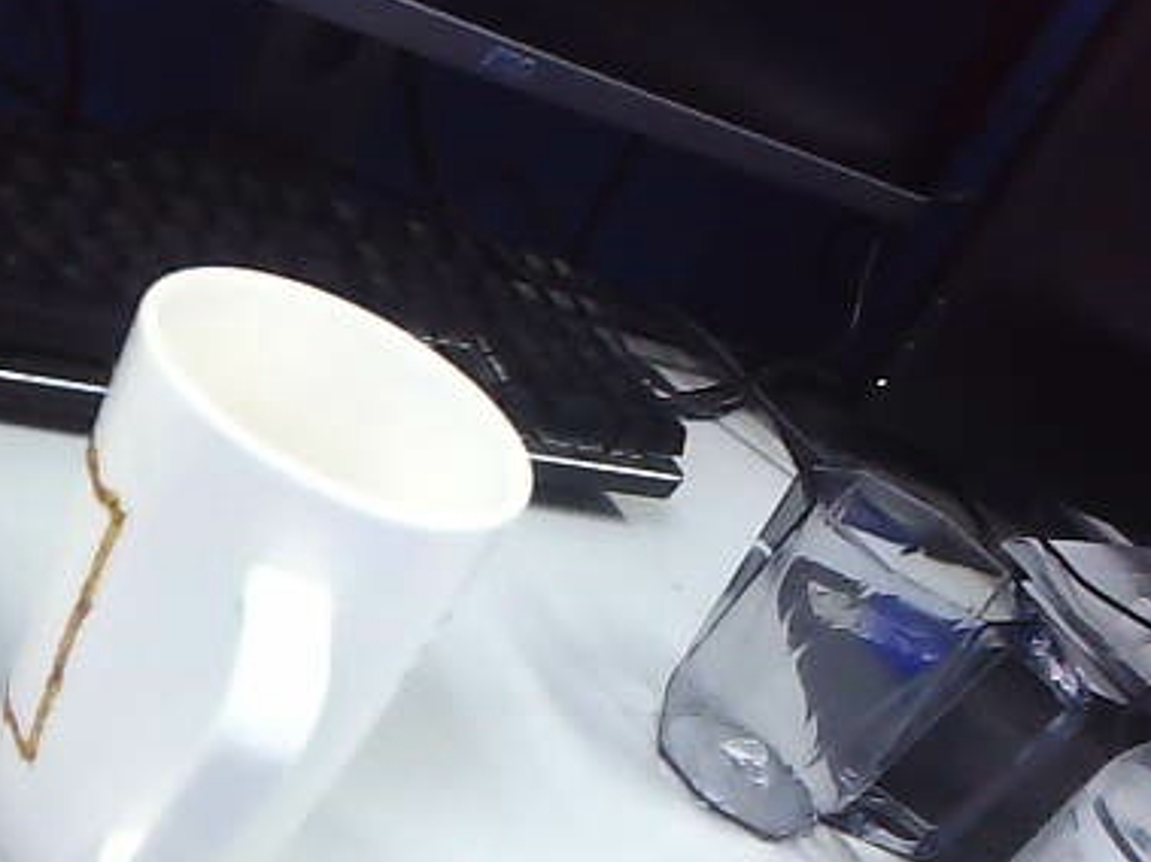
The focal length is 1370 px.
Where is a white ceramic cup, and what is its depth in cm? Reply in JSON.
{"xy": [305, 484], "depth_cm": 23.2}
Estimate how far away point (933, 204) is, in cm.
71.0
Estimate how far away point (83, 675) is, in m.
0.265
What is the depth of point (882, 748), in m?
0.421
